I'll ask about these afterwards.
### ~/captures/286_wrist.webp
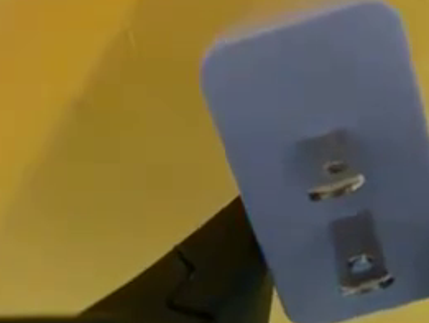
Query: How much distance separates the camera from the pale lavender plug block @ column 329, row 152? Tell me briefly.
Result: Looks like 3.0 inches.
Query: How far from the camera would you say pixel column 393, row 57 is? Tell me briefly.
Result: It's 2.8 inches away.
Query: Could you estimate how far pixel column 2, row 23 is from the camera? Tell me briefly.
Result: That's 5.4 inches.
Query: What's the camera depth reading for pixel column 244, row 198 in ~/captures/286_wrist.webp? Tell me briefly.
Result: Approximately 3.1 inches.
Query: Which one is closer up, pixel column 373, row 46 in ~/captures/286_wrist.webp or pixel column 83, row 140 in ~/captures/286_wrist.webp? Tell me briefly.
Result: Going with pixel column 373, row 46 in ~/captures/286_wrist.webp.
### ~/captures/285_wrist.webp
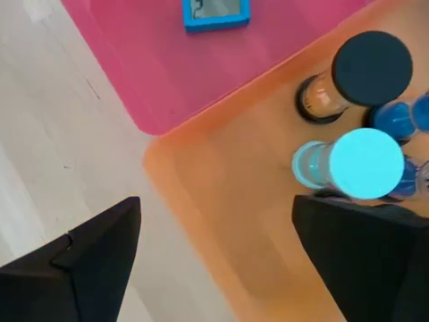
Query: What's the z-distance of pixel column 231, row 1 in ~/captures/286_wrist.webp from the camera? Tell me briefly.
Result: It's about 5.3 inches away.
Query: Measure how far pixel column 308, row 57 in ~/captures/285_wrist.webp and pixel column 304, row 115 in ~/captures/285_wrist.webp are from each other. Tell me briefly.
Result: Estimated: 2.1 inches.
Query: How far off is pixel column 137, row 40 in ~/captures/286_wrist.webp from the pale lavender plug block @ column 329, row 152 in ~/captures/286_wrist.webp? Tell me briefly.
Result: That's roughly 3.1 inches.
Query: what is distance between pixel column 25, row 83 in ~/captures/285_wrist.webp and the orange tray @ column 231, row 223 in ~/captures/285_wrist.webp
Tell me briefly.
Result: Close to 10.1 inches.
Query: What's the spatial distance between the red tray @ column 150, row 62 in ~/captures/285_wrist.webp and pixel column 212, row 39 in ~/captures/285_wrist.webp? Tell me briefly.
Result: The distance is about 2.6 inches.
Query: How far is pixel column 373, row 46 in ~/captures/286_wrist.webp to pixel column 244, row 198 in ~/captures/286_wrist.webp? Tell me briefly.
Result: 1.1 inches or so.
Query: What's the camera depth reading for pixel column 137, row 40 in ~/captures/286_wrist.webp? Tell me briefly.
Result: Its depth is about 5.5 inches.
